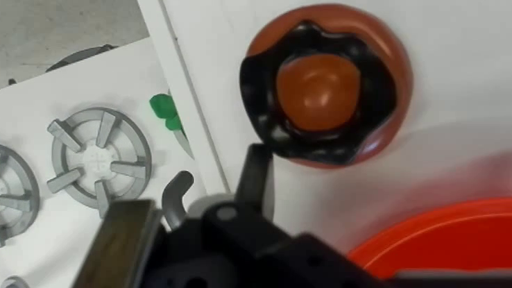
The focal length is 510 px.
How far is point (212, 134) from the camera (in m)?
0.215
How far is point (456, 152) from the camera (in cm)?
19.7
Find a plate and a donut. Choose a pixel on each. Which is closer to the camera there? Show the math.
Plate: pixel (475, 245), depth ≈ 19.3 cm
Donut: pixel (327, 85), depth ≈ 16.7 cm
Comparison: 16.7 < 19.3
Answer: donut
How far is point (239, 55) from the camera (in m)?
0.207
